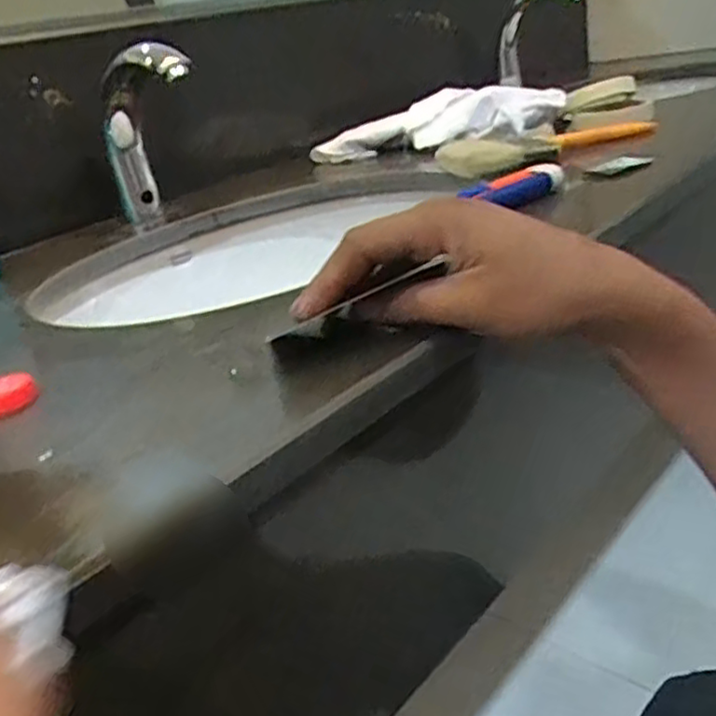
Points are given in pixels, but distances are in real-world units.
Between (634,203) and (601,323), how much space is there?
0.37m

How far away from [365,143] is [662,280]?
1.958 feet

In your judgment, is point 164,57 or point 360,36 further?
point 360,36

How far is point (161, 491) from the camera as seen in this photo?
0.35 metres

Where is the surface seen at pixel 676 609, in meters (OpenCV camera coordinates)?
(0.530, 0.418, 1.177)

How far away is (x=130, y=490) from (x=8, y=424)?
2.99 inches

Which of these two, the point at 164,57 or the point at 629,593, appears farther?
the point at 629,593

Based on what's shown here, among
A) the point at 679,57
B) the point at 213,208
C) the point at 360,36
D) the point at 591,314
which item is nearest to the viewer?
the point at 591,314

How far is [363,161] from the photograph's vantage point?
90.2 cm

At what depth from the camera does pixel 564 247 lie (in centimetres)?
34.2

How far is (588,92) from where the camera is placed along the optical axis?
0.82 m

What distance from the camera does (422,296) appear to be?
34.5 centimetres

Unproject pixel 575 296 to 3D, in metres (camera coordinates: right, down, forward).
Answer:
(0.107, -0.030, 0.347)

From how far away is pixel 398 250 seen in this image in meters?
0.34

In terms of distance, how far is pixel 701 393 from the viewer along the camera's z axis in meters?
0.38

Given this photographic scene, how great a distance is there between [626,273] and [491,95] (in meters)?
0.57

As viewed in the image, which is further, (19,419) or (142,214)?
(142,214)

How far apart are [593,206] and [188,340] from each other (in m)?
0.42

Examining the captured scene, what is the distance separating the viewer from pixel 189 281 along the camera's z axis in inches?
31.72

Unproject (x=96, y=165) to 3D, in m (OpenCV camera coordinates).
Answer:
(-0.346, -0.255, 0.937)

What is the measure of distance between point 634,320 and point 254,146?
1.27 metres

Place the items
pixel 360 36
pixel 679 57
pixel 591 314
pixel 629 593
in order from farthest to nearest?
pixel 679 57, pixel 629 593, pixel 360 36, pixel 591 314

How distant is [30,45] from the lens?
0.86 m
